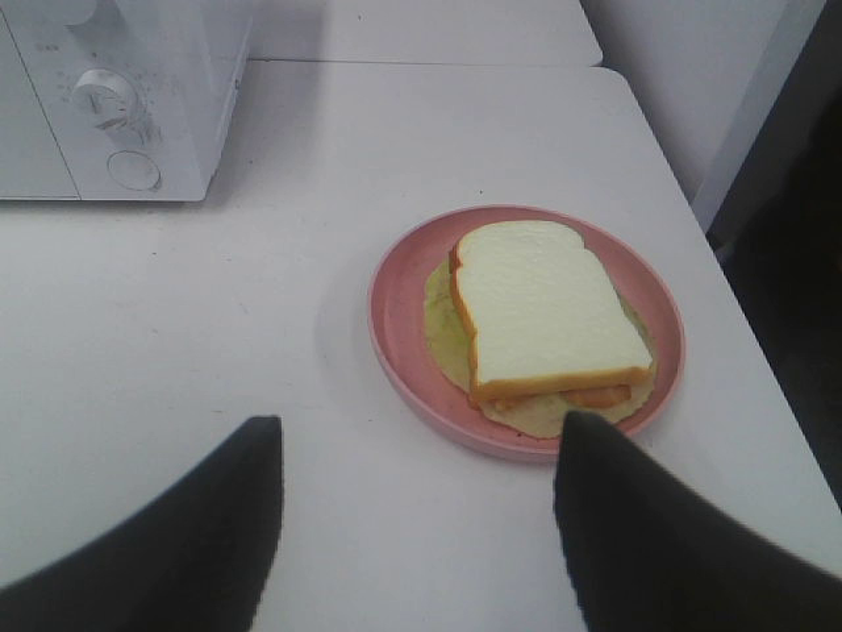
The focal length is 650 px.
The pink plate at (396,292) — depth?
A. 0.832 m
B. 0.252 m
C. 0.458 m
C
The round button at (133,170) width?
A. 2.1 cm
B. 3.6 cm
B
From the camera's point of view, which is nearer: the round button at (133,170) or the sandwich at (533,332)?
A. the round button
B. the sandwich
B
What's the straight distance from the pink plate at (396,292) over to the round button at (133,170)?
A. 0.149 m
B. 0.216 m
B
